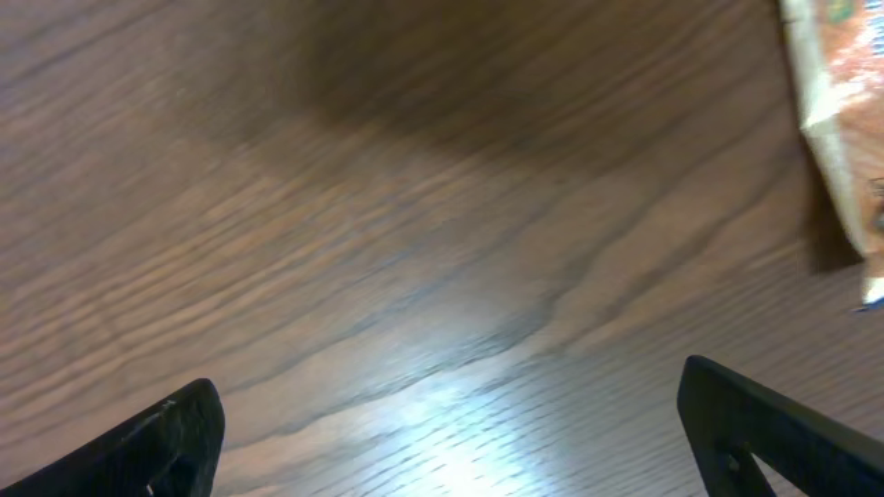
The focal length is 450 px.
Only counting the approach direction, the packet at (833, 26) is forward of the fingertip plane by 9.6 cm.
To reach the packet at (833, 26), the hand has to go right.
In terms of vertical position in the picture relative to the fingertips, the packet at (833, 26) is further up.
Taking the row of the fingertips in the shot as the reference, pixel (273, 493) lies below it.
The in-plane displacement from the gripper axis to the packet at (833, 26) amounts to 13.2 cm right and 7.6 cm up.
